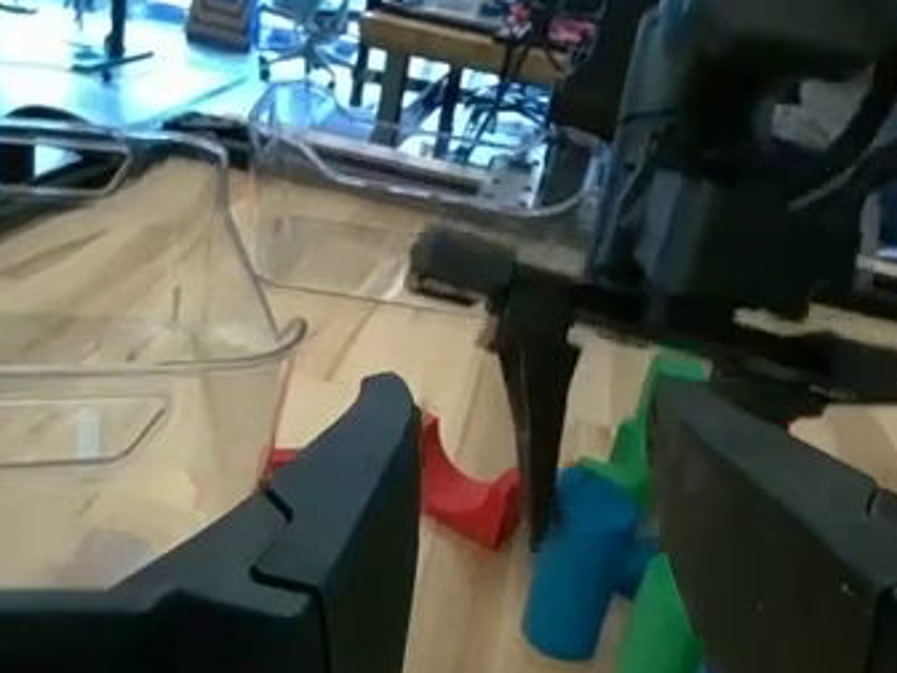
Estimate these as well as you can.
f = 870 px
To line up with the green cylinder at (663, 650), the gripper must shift right.
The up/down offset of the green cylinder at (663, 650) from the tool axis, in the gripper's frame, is 15 cm down.
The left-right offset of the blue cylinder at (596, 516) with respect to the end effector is 4 cm right.
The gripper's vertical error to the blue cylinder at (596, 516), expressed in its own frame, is 13 cm down.
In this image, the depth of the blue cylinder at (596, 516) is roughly 30 cm.
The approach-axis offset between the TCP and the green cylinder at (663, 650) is 12 cm.
